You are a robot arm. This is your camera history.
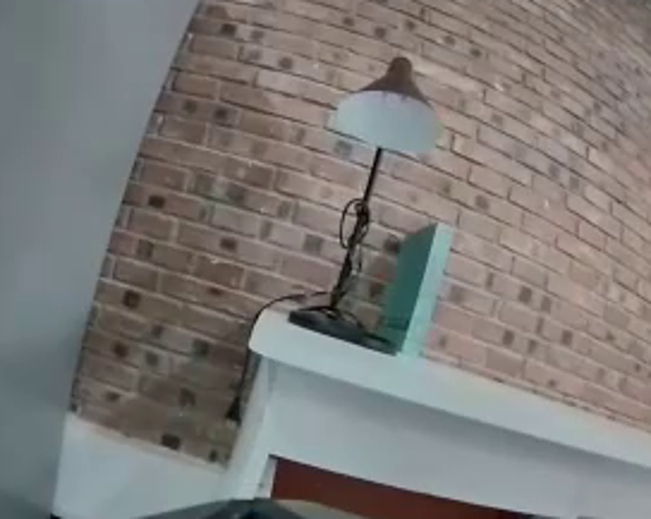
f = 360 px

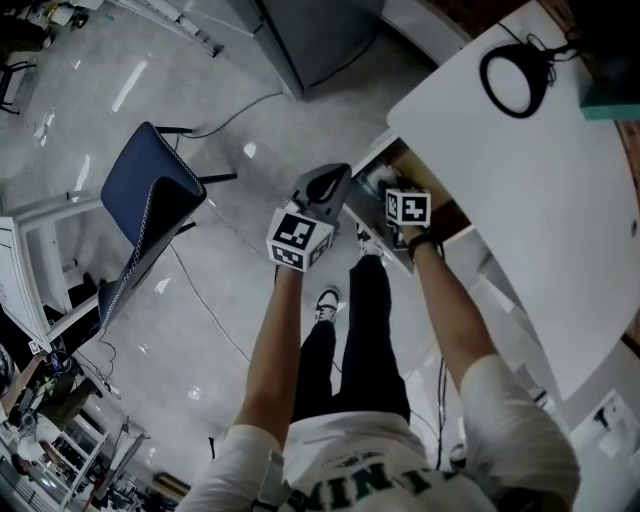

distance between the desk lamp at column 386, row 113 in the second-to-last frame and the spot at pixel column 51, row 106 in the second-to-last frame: 16.5 inches
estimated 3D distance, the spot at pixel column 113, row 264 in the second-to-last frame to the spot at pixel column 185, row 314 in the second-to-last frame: 7.8 inches
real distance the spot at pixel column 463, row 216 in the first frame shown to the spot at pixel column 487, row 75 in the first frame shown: 15.9 inches
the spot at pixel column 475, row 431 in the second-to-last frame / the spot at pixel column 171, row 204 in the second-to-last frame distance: 28.0 inches
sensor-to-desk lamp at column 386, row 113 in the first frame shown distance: 17.8 inches
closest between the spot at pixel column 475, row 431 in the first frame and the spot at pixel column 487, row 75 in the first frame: the spot at pixel column 475, row 431 in the first frame
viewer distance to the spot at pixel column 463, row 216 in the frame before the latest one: 34.2 inches
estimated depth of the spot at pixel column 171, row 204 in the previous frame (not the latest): 29.3 inches
